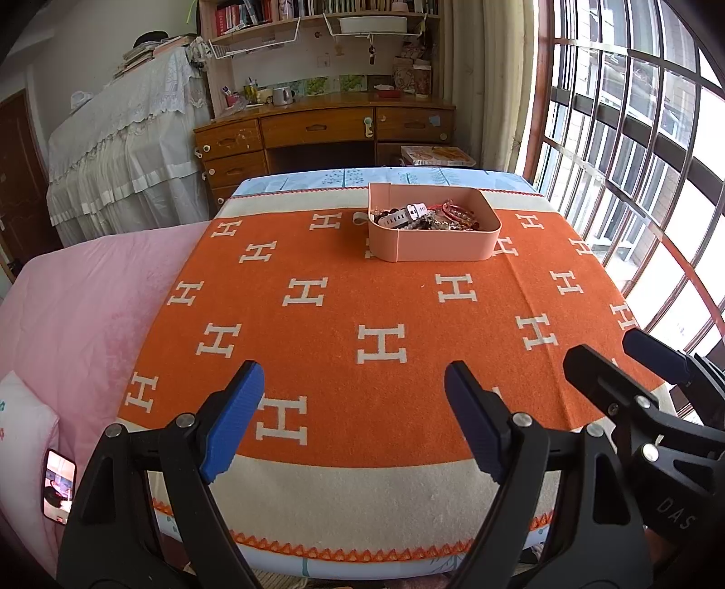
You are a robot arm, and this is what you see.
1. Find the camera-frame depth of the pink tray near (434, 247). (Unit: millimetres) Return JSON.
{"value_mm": 330}
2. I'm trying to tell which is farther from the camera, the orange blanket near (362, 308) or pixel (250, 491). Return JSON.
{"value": "orange blanket near (362, 308)"}
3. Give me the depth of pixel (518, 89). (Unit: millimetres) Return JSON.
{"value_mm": 527}
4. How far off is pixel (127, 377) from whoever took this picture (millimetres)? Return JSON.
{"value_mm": 365}
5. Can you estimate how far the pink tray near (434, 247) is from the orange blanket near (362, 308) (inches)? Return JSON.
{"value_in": 4.7}
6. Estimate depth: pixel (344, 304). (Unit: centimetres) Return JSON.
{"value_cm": 30.4}
